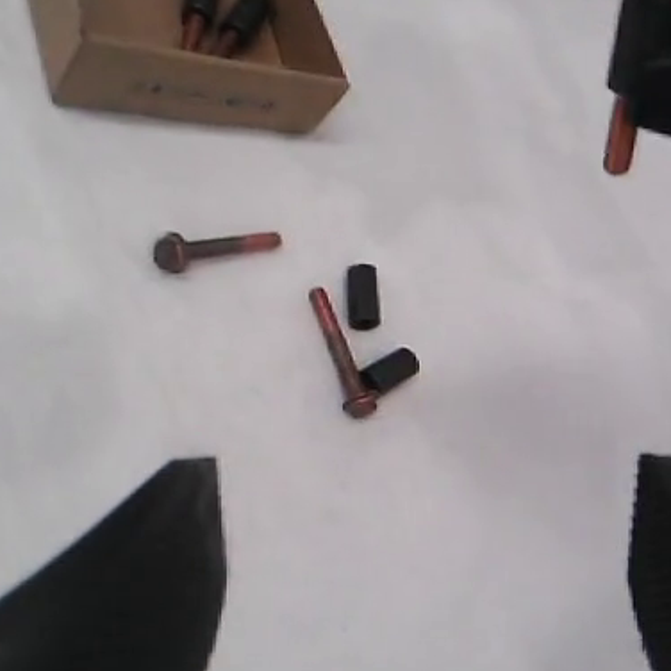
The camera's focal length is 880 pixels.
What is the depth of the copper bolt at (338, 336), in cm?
49.4
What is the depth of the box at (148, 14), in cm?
47.8
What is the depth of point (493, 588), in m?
0.481
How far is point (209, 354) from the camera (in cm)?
43.9
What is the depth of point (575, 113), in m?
0.739
